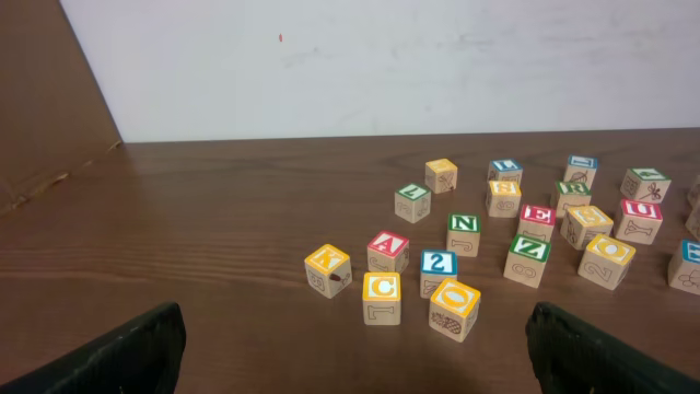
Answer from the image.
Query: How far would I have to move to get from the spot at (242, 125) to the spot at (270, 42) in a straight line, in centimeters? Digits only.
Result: 15.7
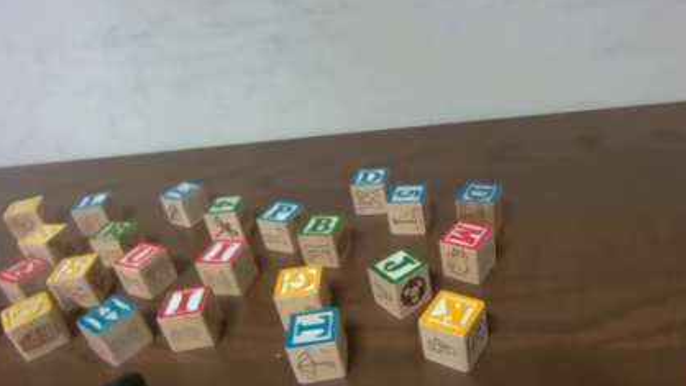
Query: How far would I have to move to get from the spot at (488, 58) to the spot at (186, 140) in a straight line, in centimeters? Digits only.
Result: 38.1
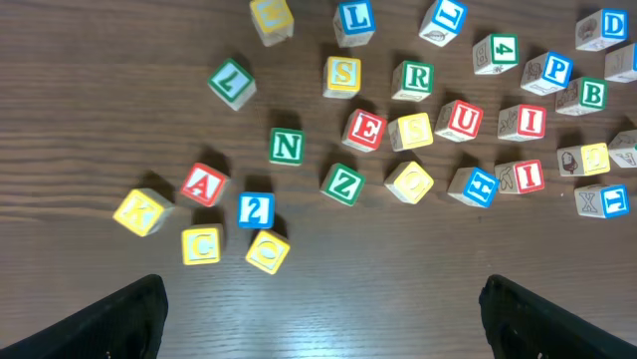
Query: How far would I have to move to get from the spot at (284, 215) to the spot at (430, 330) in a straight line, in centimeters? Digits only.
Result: 19.4
